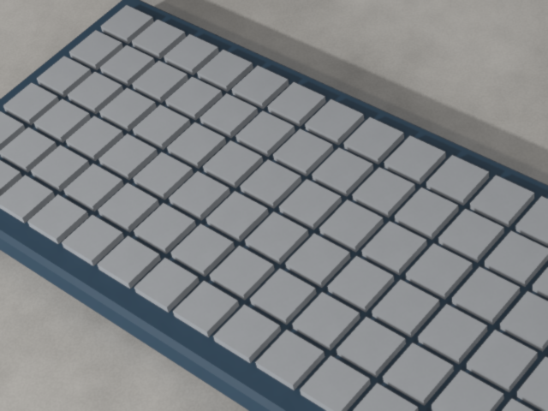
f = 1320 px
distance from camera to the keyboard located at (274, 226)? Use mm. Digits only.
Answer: 473
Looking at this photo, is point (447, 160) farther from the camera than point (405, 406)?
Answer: yes
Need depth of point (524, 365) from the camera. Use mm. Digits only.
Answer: 417
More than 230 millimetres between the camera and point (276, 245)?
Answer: yes
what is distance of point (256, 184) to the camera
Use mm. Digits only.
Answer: 488
